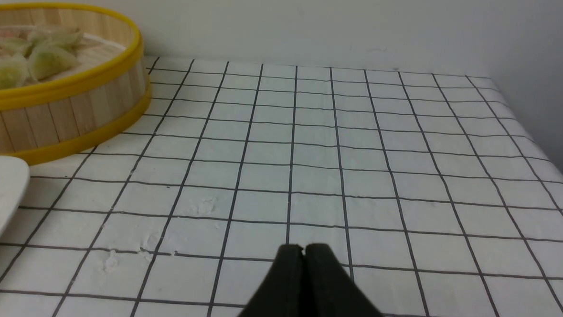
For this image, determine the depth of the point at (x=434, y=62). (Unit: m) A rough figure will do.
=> Around 0.61 meters.
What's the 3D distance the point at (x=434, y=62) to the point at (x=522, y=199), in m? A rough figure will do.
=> Somewhere around 0.28 meters.
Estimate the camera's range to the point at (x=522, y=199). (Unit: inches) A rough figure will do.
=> That's 15 inches.
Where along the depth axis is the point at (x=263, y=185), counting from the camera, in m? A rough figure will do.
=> Maybe 0.39 meters.
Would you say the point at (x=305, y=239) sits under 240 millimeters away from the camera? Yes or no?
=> No
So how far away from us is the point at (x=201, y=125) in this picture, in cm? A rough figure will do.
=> Estimated at 47 centimeters.
